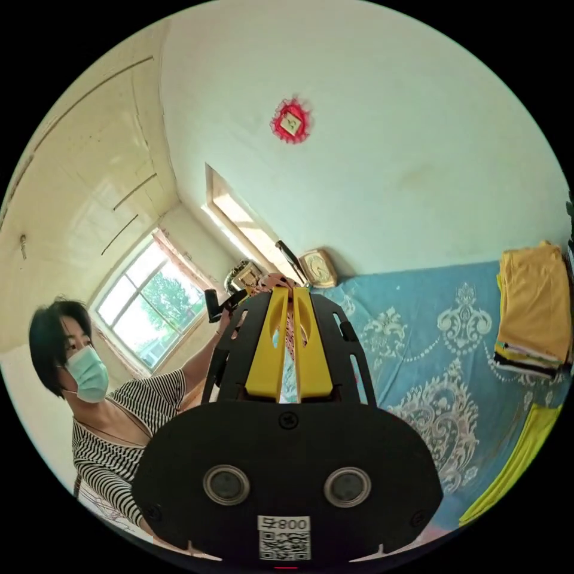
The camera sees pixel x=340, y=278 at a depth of 1.53 m.
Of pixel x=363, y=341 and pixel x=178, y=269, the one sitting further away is pixel x=178, y=269.
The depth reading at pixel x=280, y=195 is 1.25 m.
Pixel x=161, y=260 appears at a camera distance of 3.35 m.
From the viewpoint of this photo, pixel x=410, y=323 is 0.68 m away.
